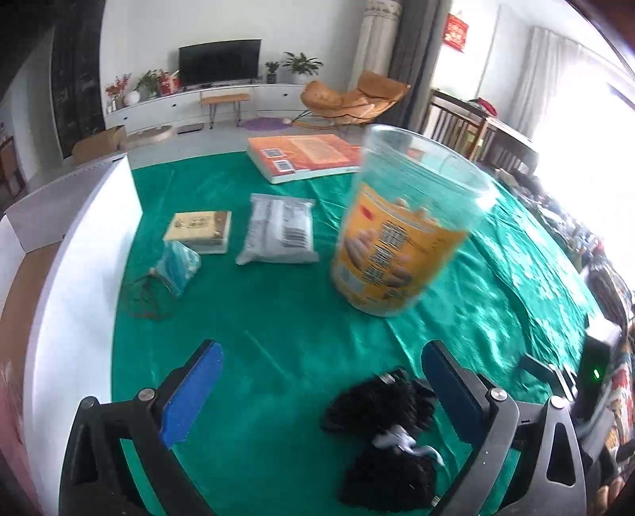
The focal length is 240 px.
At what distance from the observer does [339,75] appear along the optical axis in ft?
6.899

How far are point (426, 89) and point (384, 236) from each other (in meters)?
2.568

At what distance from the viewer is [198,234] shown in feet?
0.797

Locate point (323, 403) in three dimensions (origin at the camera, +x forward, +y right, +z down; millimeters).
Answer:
(178, 2, 105)

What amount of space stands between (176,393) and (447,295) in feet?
0.956

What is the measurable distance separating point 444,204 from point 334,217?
0.686ft

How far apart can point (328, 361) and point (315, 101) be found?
2.022 meters

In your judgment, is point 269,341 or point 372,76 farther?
point 372,76

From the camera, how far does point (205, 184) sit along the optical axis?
13.81 inches

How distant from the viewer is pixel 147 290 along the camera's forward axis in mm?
214

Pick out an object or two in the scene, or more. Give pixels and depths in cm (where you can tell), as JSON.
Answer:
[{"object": "grey sealed packet", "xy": [279, 230], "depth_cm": 27.8}, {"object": "thin dark cord", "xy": [145, 298]}, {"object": "white band", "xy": [401, 442]}, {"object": "small teal pouch", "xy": [178, 266], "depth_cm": 21.9}, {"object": "small tan box", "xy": [200, 230], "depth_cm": 24.7}, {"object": "orange book", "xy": [305, 157], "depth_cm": 40.2}]

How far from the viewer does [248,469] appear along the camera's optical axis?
132 mm

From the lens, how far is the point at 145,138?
163.2cm

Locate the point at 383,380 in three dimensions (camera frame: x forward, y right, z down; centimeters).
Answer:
(17.1, 4.8, 8.2)

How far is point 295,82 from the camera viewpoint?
2.051m

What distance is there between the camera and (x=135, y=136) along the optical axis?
1.688m

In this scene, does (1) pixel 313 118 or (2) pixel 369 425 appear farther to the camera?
(1) pixel 313 118

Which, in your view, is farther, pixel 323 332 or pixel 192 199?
pixel 192 199
